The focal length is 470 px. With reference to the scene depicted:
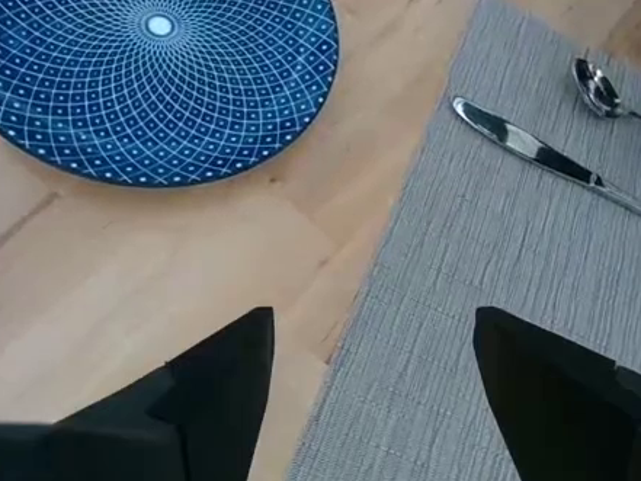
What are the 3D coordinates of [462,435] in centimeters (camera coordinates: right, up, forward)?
(8.2, -11.2, 26.4)

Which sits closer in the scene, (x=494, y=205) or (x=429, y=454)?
(x=429, y=454)

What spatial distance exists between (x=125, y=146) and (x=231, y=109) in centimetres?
6.4

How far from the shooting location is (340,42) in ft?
1.094

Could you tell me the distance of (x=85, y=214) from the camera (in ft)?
0.848

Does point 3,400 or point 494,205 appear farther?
point 494,205

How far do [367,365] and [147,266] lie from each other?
0.133 m

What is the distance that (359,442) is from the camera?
9.91 inches

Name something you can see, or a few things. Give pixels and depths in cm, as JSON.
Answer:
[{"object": "silver knife", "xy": [579, 172], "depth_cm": 34.1}]

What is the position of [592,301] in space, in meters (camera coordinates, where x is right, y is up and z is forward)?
(0.184, -0.041, 0.311)

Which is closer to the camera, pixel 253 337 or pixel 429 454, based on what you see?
pixel 253 337

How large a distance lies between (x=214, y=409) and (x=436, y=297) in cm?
23.7

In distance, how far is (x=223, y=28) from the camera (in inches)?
12.05

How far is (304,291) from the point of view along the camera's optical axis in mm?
271

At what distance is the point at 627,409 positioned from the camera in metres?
0.059

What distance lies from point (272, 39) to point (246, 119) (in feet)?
0.217

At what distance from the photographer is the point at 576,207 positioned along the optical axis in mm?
333

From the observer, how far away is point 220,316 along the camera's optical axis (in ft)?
0.843
